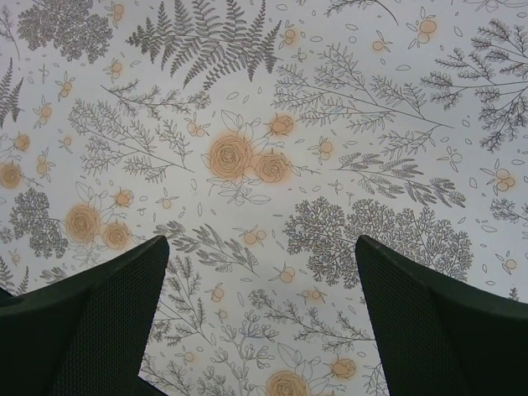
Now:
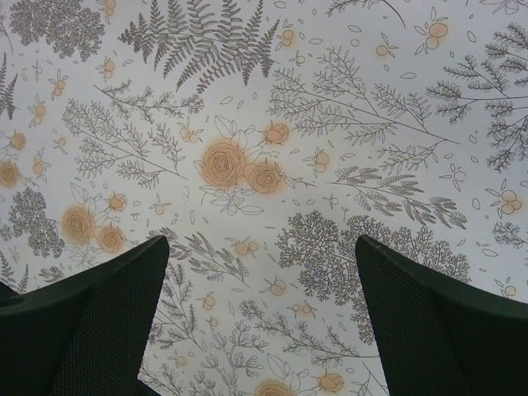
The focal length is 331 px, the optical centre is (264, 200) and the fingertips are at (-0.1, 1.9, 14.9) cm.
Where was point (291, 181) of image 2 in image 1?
[297, 170]
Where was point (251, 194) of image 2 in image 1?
[258, 183]
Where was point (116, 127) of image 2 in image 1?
[123, 125]
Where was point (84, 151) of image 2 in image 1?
[90, 149]
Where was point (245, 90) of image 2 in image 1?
[251, 85]
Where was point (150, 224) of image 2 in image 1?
[157, 218]
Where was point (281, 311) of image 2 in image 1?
[290, 298]
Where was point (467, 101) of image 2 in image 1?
[458, 89]
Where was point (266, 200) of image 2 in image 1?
[273, 189]
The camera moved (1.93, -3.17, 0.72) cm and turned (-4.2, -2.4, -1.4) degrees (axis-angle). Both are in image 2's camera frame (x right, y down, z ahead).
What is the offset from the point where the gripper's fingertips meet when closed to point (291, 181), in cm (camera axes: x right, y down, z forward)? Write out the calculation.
Match in image 1: (297, 170)
Lens distortion: small
Without the rotation = (297, 170) rotated by (4.2, 2.4, 1.4) degrees = (312, 146)
Disparity in y = 146 - 181 = -35 px
Pixels from centre = 146 - 200 = -54 px
Depth = (focal length × move down - pixels from centre × move ahead) / disparity = (331 × (-3.17) - (-54) × 0.72) / (-35) = (-1049.27 - (-38.88)) / (-35) = -1010.39 / (-35) = 28.9 cm
Right of the camera = (x - centre x) × depth / focal length = (291 - 264) × 28.9 / 331 = 2.4 cm
Down from the camera = (y - centre y) × depth / focal length = (181 - 200) × 28.9 / 331 = -1.7 cm
Offset = (right, down, depth) - fingertips = (2.4, -1.7, 28.9) - (-0.1, 1.9, 14.9) = (2.5, -3.6, 14.0) cm
Is that point where the fingertips would close? no
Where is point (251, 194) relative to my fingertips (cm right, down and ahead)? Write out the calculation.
Match in image 1: (258, 183)
Lens distortion: small
Without the rotation = (258, 183) rotated by (4.2, 2.4, 1.4) degrees = (273, 159)
Disparity in y = 159 - 194 = -35 px
Pixels from centre = 159 - 200 = -41 px
Depth = (focal length × move down - pixels from centre × move ahead) / disparity = (331 × (-3.17) - (-41) × 0.72) / (-35) = (-1049.27 - (-29.52)) / (-35) = -1019.75 / (-35) = 29.1 cm
Right of the camera = (x - centre x) × depth / focal length = (251 - 264) × 29.1 / 331 = -1.1 cm
Down from the camera = (y - centre y) × depth / focal length = (194 - 200) × 29.1 / 331 = -0.5 cm
Offset = (right, down, depth) - fingertips = (-1.1, -0.5, 29.1) - (-0.1, 1.9, 14.9) = (-1.0, -2.4, 14.2) cm
Is that point where the fingertips would close? no
